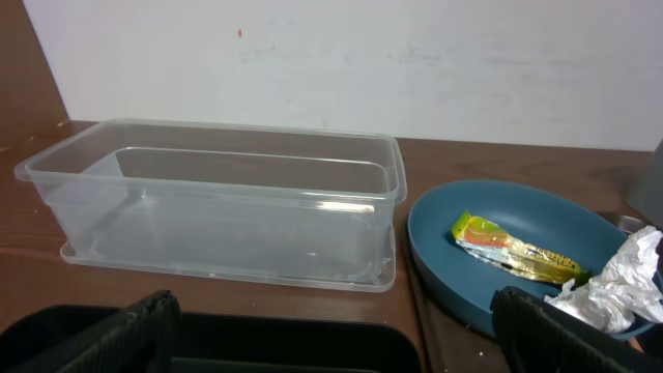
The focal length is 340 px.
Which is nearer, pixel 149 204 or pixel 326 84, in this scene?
pixel 149 204

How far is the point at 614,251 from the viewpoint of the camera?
0.302 metres

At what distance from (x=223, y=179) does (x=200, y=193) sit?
0.148 meters

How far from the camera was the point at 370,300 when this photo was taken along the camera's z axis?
0.297m

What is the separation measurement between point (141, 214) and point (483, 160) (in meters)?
0.483

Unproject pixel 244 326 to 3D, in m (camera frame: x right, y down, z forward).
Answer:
(-0.061, 0.096, 0.230)

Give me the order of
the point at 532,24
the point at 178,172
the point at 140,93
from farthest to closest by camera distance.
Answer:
the point at 140,93 > the point at 532,24 > the point at 178,172

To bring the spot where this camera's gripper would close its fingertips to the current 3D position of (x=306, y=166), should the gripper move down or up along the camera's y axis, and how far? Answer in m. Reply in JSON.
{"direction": "up", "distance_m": 0.058}

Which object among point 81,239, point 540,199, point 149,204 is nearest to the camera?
point 149,204

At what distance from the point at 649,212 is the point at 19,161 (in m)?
0.873

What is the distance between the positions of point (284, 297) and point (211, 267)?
77mm

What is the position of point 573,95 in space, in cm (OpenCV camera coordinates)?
(39.4, -15.1, 54.8)

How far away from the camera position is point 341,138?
0.361m

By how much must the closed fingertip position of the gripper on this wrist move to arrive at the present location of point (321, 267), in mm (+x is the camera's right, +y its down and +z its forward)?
(-10, 39, 207)

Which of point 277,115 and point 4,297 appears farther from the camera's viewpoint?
point 277,115

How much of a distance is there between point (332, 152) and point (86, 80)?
0.517 m

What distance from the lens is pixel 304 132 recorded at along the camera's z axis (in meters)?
0.364

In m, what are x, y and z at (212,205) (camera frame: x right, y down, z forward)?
(-0.098, 0.015, 0.272)

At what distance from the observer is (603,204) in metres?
0.442

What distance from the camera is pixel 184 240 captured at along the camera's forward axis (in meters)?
0.301

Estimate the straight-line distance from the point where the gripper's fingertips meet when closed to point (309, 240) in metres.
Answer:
0.192

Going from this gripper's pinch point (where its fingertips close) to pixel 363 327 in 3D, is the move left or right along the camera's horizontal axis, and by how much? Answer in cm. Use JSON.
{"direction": "right", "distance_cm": 2.0}

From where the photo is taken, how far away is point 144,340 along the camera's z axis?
0.258ft

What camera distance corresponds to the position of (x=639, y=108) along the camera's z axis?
552 millimetres

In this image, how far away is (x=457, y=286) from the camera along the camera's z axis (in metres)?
0.309

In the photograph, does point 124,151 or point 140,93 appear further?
point 140,93

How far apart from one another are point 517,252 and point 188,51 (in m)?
0.563
